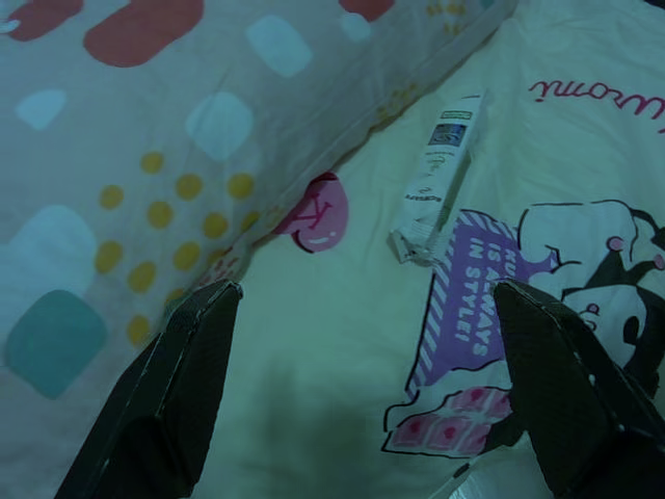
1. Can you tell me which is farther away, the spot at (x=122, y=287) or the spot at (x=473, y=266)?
The spot at (x=473, y=266) is more distant.
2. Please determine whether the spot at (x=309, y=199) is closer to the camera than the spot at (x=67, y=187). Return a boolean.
False
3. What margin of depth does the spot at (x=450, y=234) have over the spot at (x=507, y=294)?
Looks like 20.8 cm.
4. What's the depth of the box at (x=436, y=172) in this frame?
That's 31.1 cm.
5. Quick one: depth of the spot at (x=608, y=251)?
31.4 cm or so.
